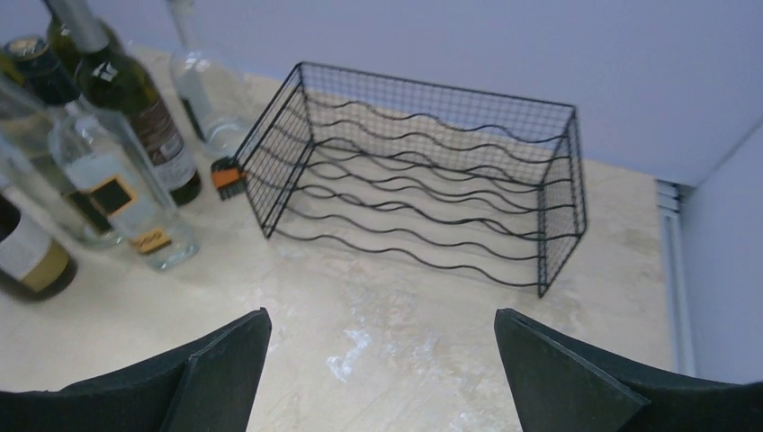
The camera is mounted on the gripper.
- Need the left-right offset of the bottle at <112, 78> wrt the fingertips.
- left 28.7 cm
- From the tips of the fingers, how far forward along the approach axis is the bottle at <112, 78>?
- about 32.6 cm
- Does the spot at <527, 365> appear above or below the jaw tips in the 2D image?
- below
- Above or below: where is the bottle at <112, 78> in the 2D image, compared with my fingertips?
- above
